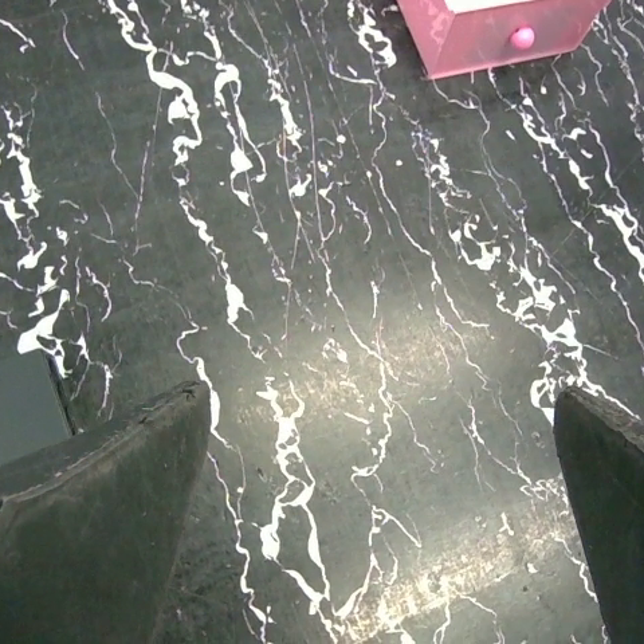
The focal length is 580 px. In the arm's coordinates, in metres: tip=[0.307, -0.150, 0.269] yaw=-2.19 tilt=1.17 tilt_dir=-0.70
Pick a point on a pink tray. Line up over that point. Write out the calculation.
Pink tray: at (472, 34)
Spot straight below the gripper: (310, 459)
Offset right in the image ≈ 0.109 m
Offset up in the image ≈ 0.319 m
Image right, in the arm's axes = (cos(yaw), sin(yaw)) = (cos(-2.19), sin(-2.19)) = (-0.580, -0.814)
Image up, in the arm's axes = (-sin(yaw), cos(yaw)) = (0.814, -0.580)
Move = offset right × image right + offset up × image up = 0.109 × (-0.580, -0.814) + 0.319 × (0.814, -0.580) = (0.196, -0.274) m
New position = tip + move = (0.307, -0.150) + (0.196, -0.274) = (0.503, -0.424) m
Distance to move = √(0.196² + (-0.274)²) = 0.337 m
Lined up before the move (within 0.02 m)? 0.337 ≥ 0.02, so no
